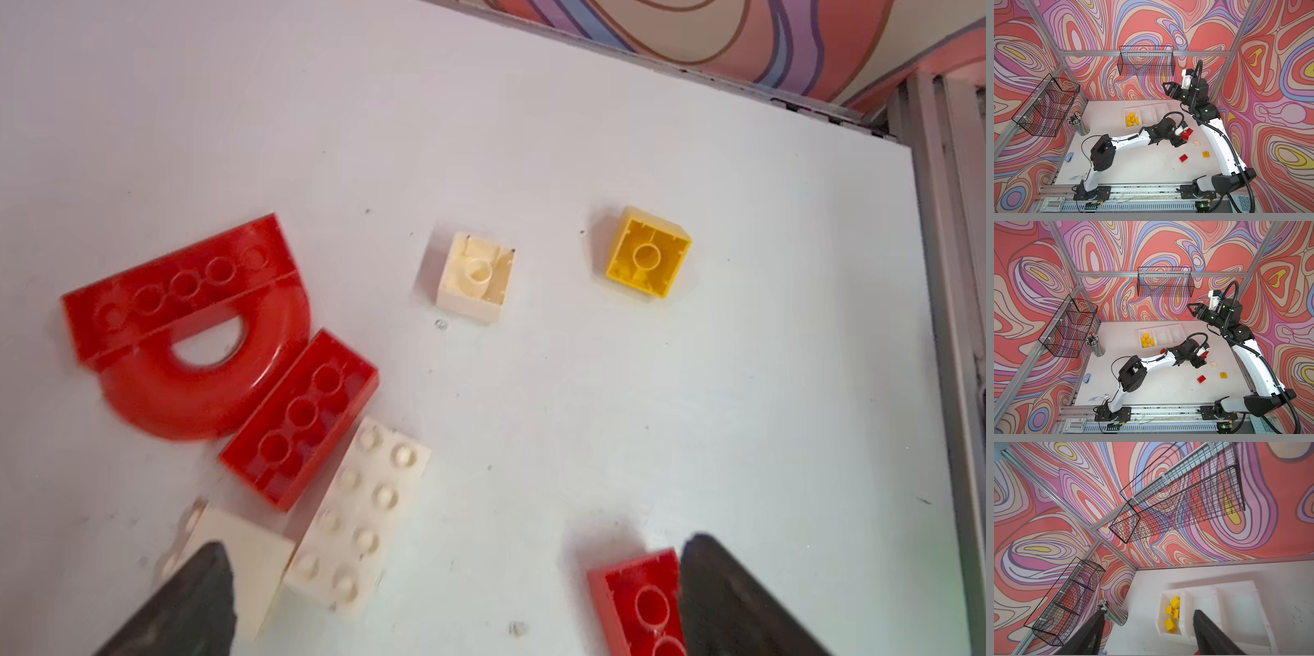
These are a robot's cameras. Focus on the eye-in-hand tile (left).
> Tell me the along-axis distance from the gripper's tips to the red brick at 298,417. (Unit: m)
0.119 m forward.
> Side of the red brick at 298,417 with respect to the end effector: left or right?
It's left for the red brick at 298,417.
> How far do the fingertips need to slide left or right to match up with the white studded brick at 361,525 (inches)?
Something like 1.3 in left.
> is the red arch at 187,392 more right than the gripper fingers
No.
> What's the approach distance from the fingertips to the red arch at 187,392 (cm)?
About 12.8 cm.
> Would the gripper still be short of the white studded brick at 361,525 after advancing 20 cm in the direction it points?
No.
